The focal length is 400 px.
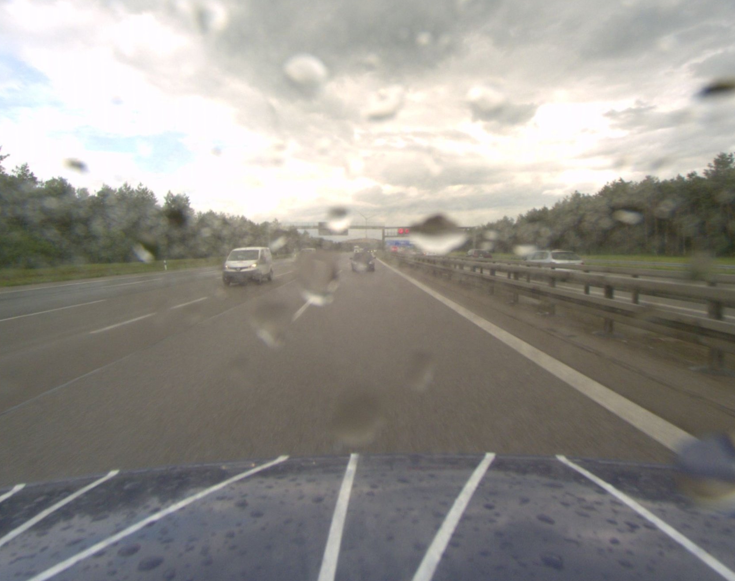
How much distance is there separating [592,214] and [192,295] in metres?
82.1

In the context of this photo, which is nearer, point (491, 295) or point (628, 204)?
point (491, 295)

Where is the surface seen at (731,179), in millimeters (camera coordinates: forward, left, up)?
(53092, -47621, 14808)

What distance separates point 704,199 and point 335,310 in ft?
211

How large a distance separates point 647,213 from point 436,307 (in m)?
72.8

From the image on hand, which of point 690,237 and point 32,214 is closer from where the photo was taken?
point 32,214

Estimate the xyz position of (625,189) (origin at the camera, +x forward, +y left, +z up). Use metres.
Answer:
(76.64, -48.97, 19.44)

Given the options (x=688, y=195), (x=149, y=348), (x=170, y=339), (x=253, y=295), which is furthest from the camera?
(x=688, y=195)

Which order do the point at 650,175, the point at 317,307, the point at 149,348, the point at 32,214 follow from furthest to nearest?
the point at 650,175
the point at 32,214
the point at 317,307
the point at 149,348

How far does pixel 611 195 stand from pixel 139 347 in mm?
87573

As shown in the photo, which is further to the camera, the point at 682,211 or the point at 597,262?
the point at 682,211

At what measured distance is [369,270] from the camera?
1175 inches

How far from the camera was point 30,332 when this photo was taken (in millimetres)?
8981

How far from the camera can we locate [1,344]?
25.8 ft

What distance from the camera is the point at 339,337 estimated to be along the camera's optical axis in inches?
304

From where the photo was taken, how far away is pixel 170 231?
6470cm

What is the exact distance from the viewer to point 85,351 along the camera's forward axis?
702 cm

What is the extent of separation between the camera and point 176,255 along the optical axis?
62.3 meters

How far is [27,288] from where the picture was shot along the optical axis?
21.0 meters

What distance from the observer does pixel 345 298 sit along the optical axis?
1355 centimetres

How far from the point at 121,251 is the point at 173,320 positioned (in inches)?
1928

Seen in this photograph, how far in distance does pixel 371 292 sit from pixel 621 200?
7450 cm

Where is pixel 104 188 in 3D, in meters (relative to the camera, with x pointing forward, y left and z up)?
(62.83, 43.18, 16.72)
